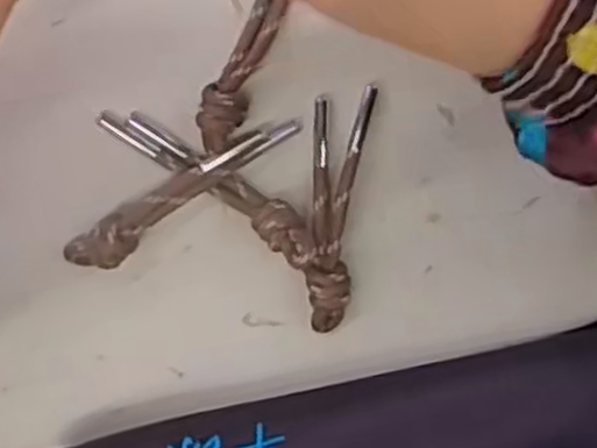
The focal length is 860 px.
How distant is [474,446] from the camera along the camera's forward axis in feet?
0.94

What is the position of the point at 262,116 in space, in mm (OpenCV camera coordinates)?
(-12, -38, 303)

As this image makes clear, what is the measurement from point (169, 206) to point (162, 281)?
0.096ft

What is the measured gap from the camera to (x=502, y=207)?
12.03 inches

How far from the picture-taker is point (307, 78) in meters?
0.30

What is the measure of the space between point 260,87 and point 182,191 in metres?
0.05

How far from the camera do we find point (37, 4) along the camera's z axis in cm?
29.9

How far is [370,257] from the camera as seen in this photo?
0.31m

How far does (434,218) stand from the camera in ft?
1.01

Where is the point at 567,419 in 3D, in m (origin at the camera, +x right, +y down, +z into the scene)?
(0.090, 0.065, 0.286)

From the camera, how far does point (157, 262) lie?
30.9 cm

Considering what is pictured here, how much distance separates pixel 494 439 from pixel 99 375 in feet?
0.47

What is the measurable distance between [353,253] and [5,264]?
0.406ft

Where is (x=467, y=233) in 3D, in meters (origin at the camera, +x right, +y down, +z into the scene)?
(0.061, 0.003, 0.308)

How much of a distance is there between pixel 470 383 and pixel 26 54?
195 mm

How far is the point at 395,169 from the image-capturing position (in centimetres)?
30.5

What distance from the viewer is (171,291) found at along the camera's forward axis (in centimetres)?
31.1
